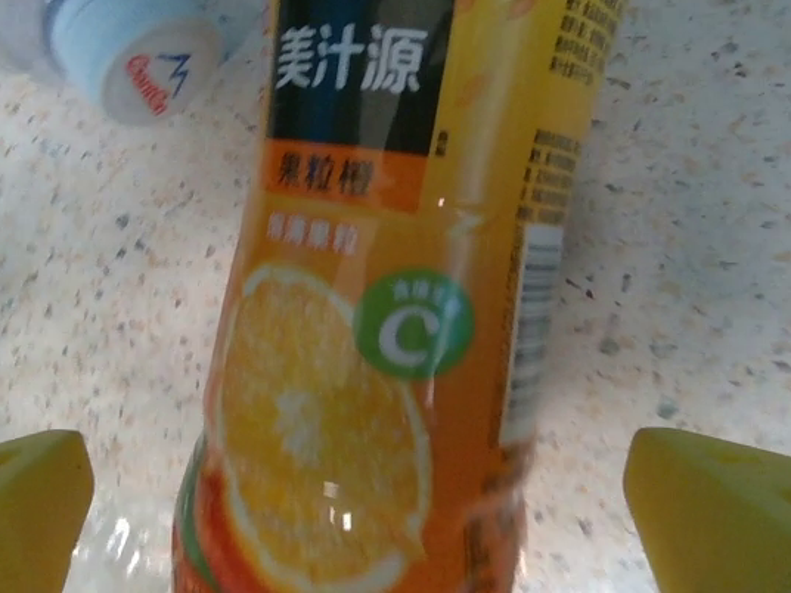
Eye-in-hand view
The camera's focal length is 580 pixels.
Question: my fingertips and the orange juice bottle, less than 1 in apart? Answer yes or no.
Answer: No

